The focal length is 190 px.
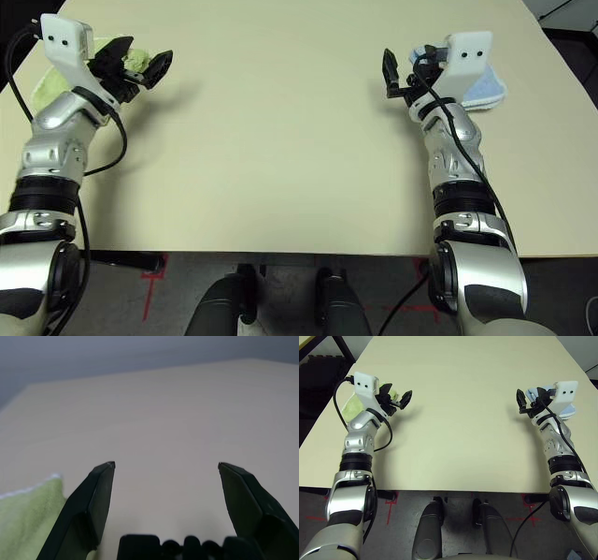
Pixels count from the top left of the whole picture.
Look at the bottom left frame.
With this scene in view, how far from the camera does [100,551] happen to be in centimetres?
19.3

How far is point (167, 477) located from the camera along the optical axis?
11.02 inches

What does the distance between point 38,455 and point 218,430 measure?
379mm

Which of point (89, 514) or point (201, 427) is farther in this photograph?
point (201, 427)

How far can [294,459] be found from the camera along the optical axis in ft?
0.936

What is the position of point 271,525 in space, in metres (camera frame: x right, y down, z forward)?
(0.048, 0.030, 0.071)

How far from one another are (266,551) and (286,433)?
36.1cm

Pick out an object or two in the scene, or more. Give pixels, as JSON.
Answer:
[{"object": "towel", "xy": [25, 515]}]

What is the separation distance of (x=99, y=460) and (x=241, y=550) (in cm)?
29.7

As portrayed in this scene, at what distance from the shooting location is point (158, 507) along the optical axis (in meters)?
0.233

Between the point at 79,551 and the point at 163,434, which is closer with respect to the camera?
the point at 79,551

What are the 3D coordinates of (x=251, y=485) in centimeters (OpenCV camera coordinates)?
(5.0, 1.7, 8.9)

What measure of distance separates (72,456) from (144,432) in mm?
157

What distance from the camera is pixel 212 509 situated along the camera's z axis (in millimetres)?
222

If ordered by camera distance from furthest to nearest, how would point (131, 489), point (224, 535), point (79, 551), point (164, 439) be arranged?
point (164, 439), point (131, 489), point (224, 535), point (79, 551)

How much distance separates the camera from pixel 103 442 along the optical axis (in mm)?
392

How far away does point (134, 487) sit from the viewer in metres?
0.269

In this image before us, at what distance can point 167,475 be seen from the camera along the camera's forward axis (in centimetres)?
28.3
